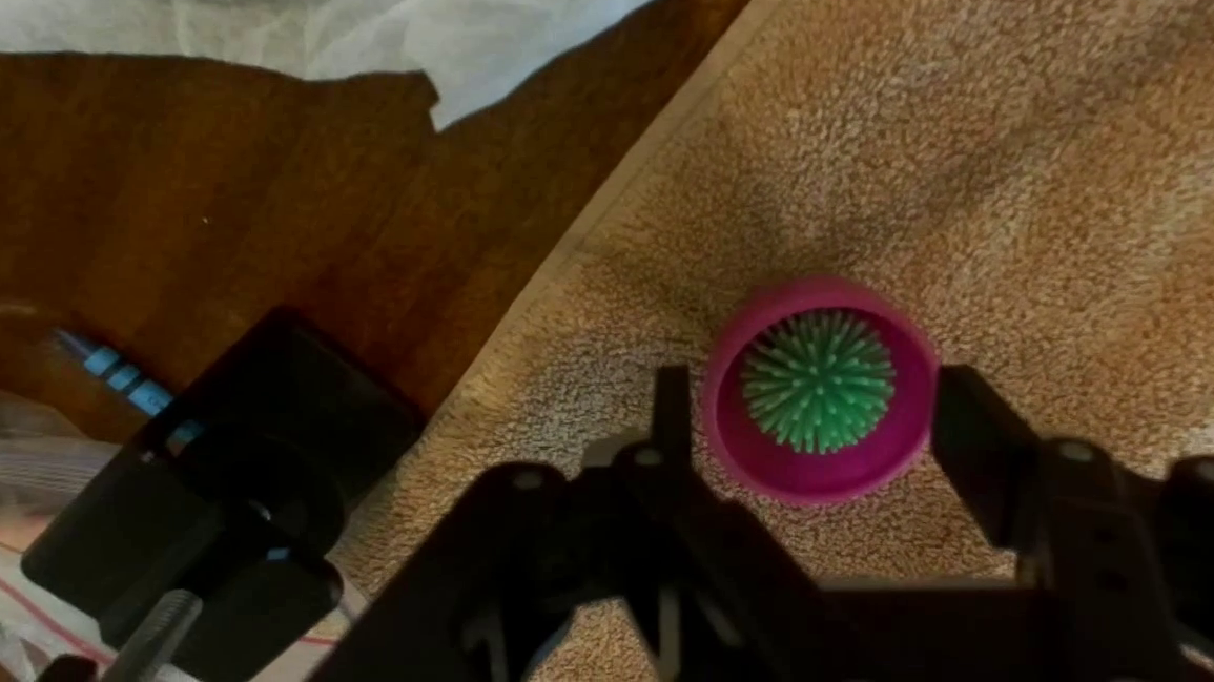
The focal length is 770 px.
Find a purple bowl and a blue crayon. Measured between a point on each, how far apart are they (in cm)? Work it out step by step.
Purple bowl: at (820, 477), depth ≈ 19.6 cm
Blue crayon: at (127, 377), depth ≈ 21.7 cm
Offset in the image plane ≈ 19.2 cm
Depth offset = 21.7 - 19.6 = 2.1 cm
Distance = sqrt(offset in the image plane^2 + depth offset^2) = sqrt(19.2^2 + 2.1^2) = 19.3 cm
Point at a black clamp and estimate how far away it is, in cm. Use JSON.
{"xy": [283, 481], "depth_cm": 18.3}
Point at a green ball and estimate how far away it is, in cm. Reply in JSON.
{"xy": [818, 381], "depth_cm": 18.4}
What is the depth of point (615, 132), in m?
0.197
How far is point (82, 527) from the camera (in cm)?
16.2
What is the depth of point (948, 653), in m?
0.085
